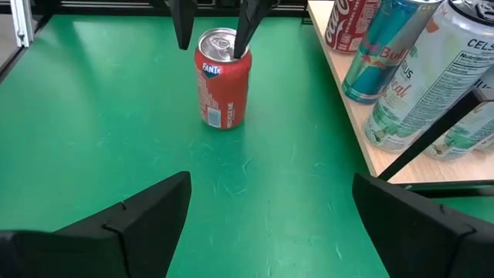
Edge to edge, the red cola can at [221, 70] spans two inches.
The range from the camera to the red cola can at [221, 70] is eleven inches.
The object referred to as the red cola can at [221, 70] is roughly five inches long.
